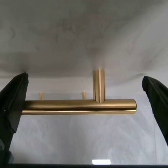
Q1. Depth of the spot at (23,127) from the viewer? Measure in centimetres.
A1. 50.1

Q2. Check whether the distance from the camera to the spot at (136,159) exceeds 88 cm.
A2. no

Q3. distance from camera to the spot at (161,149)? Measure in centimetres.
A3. 52.1

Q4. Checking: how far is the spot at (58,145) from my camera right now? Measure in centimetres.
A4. 50.1

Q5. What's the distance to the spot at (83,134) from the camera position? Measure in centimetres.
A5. 51.1

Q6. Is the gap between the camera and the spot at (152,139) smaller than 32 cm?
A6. no

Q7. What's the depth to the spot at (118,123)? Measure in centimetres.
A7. 52.5

